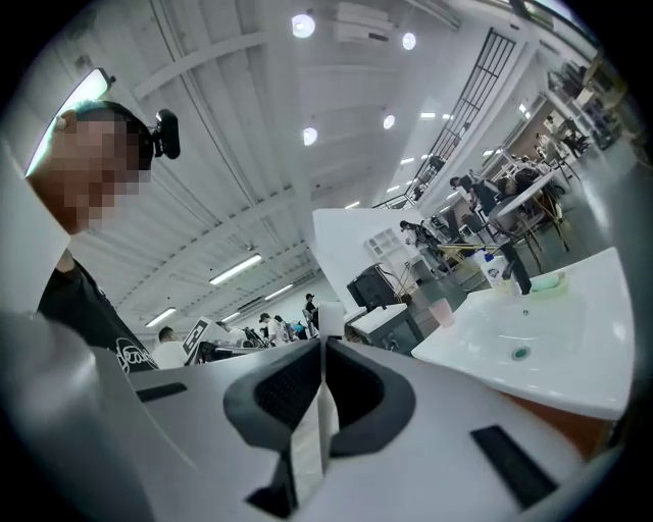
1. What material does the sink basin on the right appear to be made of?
Glossy white ceramic
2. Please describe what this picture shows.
The picture shows a fisheye view of a large indoor hall with a white sink on the right, a person wearing a head-mounted device on the left, and several people and tables in the background beneath a white ceiling with bright lights.
3. Where along the depth axis is the cup located at (446, 313), counting from the camera (m)?
0.47 meters
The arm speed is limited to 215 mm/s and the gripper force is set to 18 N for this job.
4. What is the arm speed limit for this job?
215 mm/s
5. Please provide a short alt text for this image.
A wrist-level fisheye view of a sink and a person in a large, busy indoor workspace.
6. How far is pixel (250, 306) from me, looking through this camera (m)?
4.76 meters
